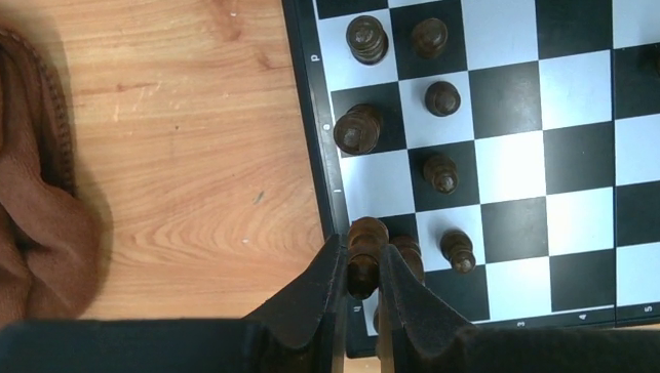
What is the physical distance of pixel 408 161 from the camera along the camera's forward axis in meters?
0.209

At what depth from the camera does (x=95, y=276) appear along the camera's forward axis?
248 mm

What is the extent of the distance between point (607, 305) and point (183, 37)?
0.828 feet

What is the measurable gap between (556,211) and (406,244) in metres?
0.074

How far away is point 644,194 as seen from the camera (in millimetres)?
198

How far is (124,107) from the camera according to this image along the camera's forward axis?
0.777 feet

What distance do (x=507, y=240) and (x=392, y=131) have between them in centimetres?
7.8

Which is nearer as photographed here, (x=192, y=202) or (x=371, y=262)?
(x=371, y=262)

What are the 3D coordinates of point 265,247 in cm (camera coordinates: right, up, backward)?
(-3.5, -3.3, -24.5)

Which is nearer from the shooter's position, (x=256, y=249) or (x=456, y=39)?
(x=456, y=39)

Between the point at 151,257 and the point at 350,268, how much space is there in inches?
6.69

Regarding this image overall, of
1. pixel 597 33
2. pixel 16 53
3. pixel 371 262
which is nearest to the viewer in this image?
pixel 371 262

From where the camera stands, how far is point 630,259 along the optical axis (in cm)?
20.6

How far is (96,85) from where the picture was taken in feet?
0.774

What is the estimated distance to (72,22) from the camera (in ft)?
0.755

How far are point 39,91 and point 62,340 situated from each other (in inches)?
9.48

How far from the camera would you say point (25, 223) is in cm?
23.3

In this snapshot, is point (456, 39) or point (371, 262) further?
point (456, 39)

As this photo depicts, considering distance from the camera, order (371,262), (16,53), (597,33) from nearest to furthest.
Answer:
(371,262) → (597,33) → (16,53)

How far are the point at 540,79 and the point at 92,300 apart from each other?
267 mm

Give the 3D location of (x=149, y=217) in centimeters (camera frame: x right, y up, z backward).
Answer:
(-9.8, -1.7, -24.9)

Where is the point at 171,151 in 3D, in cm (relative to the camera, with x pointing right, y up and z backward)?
(-8.2, 1.8, -23.9)

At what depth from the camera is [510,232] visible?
0.210 m
